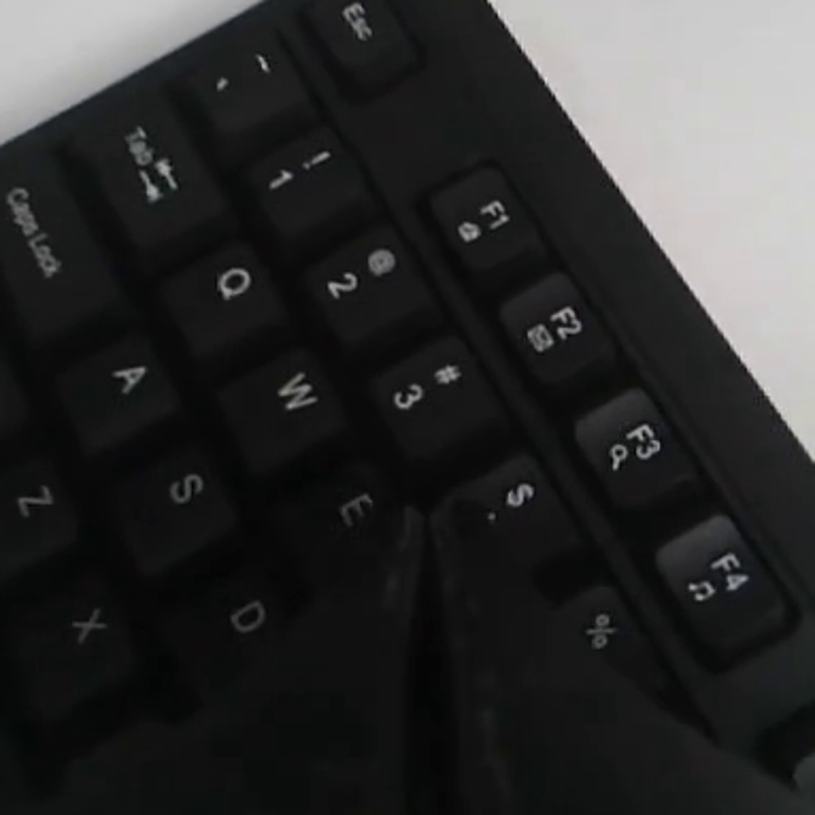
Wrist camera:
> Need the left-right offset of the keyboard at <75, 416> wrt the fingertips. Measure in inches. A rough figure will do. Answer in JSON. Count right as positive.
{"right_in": -2}
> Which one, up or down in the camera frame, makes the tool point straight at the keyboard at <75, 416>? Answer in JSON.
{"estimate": "up"}
